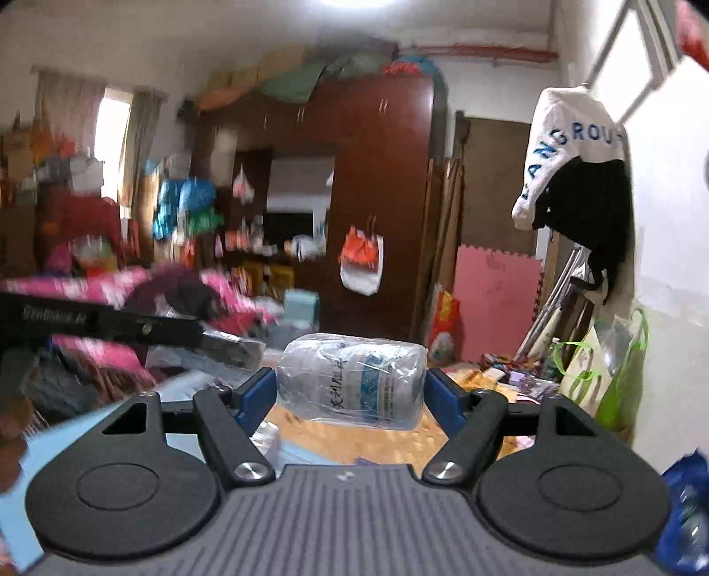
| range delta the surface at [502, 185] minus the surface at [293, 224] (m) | -0.63 |
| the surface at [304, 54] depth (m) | 2.54 |
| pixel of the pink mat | [496, 305] |
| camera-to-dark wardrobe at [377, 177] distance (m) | 2.39 |
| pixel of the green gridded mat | not in frame |
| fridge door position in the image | fridge door not visible |
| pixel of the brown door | [496, 186] |
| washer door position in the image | not found |
